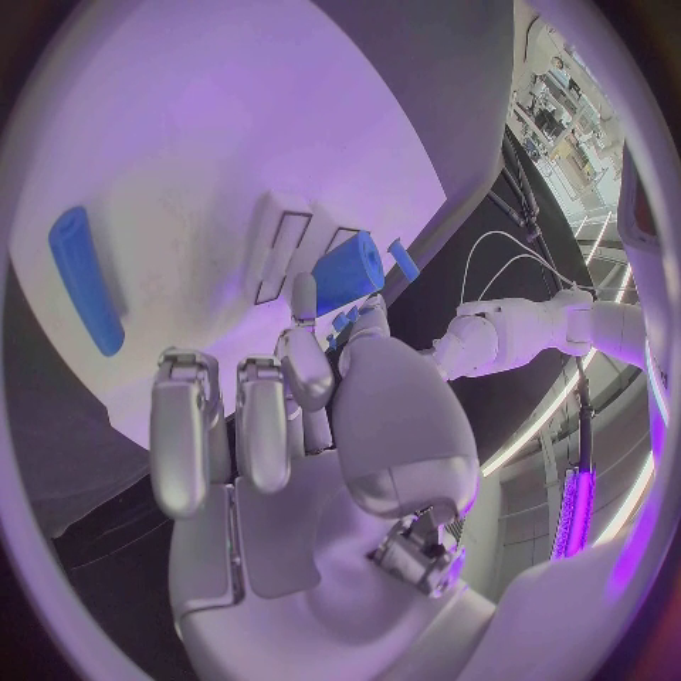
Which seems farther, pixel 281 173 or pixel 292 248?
pixel 292 248

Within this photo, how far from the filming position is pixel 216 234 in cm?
7.1

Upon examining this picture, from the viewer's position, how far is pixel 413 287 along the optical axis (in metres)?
0.70

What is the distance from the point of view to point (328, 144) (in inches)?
2.82

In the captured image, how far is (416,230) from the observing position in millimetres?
237

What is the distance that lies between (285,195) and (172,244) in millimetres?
54

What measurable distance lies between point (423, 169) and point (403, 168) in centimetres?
3.5

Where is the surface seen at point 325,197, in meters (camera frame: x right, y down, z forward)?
(-0.005, -0.065, 0.098)

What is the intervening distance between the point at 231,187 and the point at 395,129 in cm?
9.5

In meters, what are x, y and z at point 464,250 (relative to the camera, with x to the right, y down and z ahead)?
(0.458, -0.252, 0.554)

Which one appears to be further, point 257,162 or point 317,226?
point 317,226

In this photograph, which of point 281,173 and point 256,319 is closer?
point 281,173

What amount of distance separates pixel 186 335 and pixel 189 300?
0.087 feet

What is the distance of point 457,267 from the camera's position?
585mm

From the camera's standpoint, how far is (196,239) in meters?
0.07

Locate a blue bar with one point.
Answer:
[85, 278]

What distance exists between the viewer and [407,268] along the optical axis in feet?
0.63

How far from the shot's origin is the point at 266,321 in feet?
0.53
